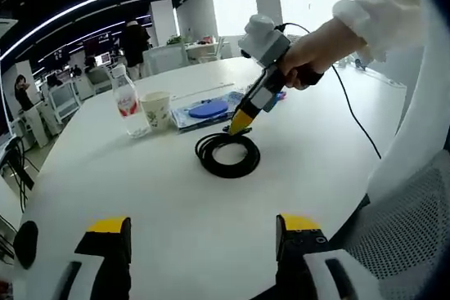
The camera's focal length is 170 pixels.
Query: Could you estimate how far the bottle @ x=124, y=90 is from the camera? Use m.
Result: Depth: 0.339 metres.
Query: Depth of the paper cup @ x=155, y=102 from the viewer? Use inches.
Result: That's 14.3 inches.
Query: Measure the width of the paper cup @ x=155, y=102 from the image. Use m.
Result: Maybe 0.059 metres.
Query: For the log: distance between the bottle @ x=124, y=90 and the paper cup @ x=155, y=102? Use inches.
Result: The distance is about 3.0 inches.
